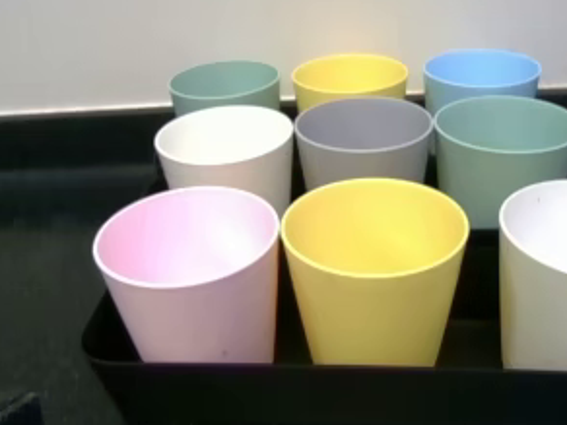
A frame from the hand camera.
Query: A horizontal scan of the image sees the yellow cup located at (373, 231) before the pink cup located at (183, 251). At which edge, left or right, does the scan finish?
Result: left
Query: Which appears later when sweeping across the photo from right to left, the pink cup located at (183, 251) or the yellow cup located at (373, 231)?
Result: the pink cup
